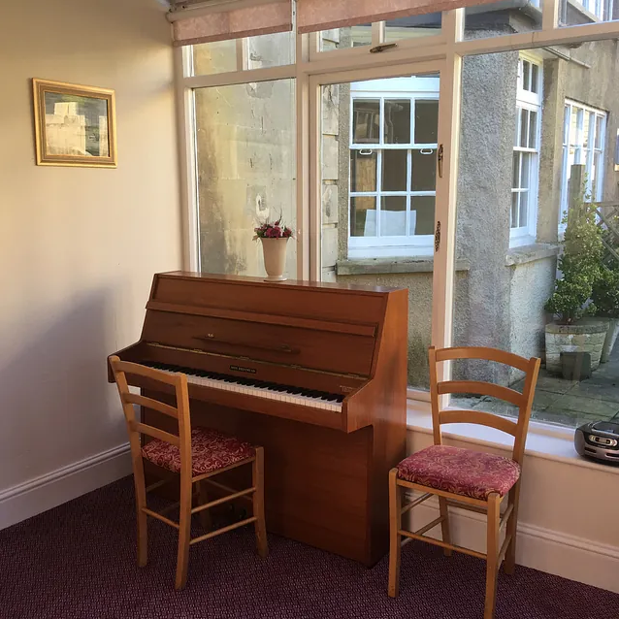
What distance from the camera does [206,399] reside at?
2.90 m

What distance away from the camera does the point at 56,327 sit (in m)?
3.36

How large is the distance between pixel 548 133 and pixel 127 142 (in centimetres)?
216

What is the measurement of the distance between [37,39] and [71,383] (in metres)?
1.69

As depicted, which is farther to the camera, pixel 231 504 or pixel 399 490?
pixel 231 504

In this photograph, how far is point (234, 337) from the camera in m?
3.05

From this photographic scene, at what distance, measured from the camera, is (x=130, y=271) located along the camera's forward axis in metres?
3.72

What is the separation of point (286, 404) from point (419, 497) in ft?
2.96

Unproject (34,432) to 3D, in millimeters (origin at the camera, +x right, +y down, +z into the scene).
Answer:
(-1359, 606, 3297)

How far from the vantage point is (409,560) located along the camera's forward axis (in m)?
2.87

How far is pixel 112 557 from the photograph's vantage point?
2920 millimetres

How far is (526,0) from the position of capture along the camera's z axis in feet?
9.22

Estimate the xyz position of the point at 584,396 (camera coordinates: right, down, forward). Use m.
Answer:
(1.20, 0.38, 2.92)

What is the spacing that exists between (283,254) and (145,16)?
5.31 ft

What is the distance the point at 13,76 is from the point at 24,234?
719mm

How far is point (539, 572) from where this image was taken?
109 inches

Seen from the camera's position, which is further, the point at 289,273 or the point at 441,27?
the point at 289,273

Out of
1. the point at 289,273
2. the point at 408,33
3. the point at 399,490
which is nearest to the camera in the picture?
the point at 399,490

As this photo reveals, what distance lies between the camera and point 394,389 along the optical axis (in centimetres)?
287

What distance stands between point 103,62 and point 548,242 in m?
2.40

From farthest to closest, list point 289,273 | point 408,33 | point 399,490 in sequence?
1. point 289,273
2. point 408,33
3. point 399,490

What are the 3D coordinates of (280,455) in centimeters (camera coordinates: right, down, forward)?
(-13, 66, 303)

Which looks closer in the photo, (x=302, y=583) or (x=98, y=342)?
(x=302, y=583)
